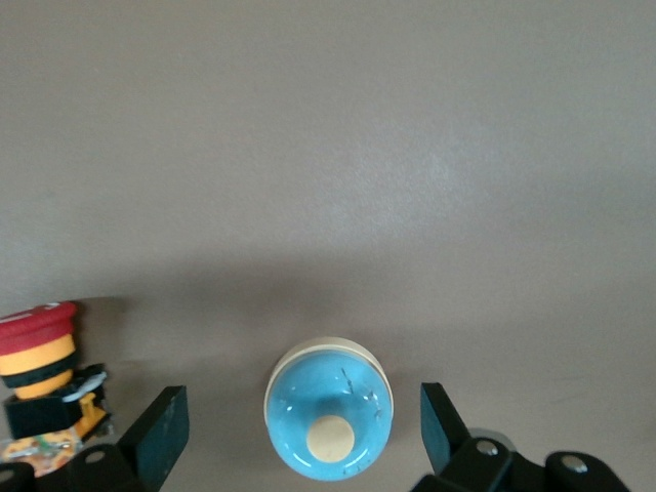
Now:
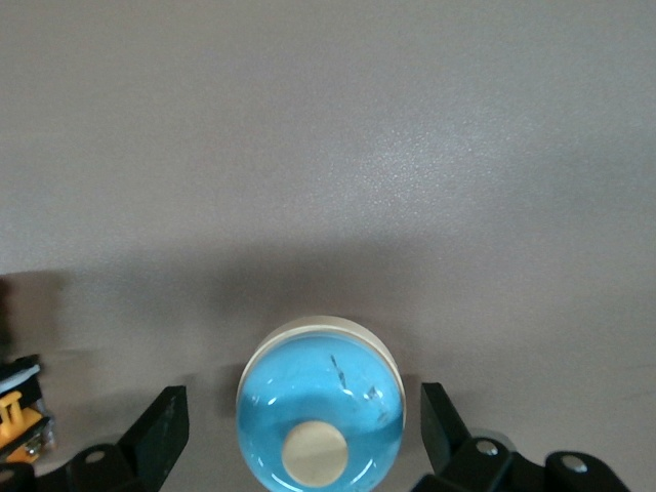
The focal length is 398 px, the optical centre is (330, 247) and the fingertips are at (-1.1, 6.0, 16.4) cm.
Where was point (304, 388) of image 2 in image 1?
[321, 393]
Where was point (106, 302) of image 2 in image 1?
[158, 320]
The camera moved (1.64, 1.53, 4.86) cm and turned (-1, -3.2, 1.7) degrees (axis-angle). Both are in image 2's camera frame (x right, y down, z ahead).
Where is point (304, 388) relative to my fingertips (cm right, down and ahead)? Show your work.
Match in image 1: (321, 393)
Lens distortion: small
With the camera's turn undone = (321, 393) rotated by (1, 3.2, -1.7) degrees = (347, 385)
Parallax in x = 347 − 304 = 43 px
Pixels from centre = 347 − 330 = 17 px
Depth = (focal length × move right − pixels from centre × move ahead) / parallax = (398 × 1.64 − 17 × 4.86) / 43 = (652.72 − 82.62) / 43 = 570.1 / 43 = 13.3 cm
Right of the camera = (x − centre x) × depth / focal length = (304 − 330) × 13.3 / 398 = -0.9 cm
Down from the camera = (y − centre y) × depth / focal length = (388 − 247) × 13.3 / 398 = 4.7 cm
From the fingertips = (right, down, depth) − fingertips = (-0.9, 4.7, 13.3) − (-1.1, 6.0, 16.4) = (0.2, -1.3, -3.1) cm
Between the fingers? maybe
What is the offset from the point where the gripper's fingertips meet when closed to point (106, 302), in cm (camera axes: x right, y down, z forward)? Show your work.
Match in image 1: (158, 320)
Lens distortion: small
With the camera's turn undone = (158, 320) rotated by (1, 3.2, -1.7) degrees = (186, 316)
Parallax in x = 186 − 106 = 80 px
Pixels from centre = 186 − 330 = -144 px
Depth = (focal length × move right − pixels from centre × move ahead) / parallax = (398 × 1.64 − (-144) × 4.86) / 80 = (652.72 − (-699.84)) / 80 = 1352.56 / 80 = 16.9 cm
Right of the camera = (x − centre x) × depth / focal length = (106 − 330) × 16.9 / 398 = -9.5 cm
Down from the camera = (y − centre y) × depth / focal length = (302 − 247) × 16.9 / 398 = 2.3 cm
From the fingertips = (right, down, depth) − fingertips = (-9.5, 2.3, 16.9) − (-1.1, 6.0, 16.4) = (-8.4, -3.7, 0.5) cm
Between the fingers? no
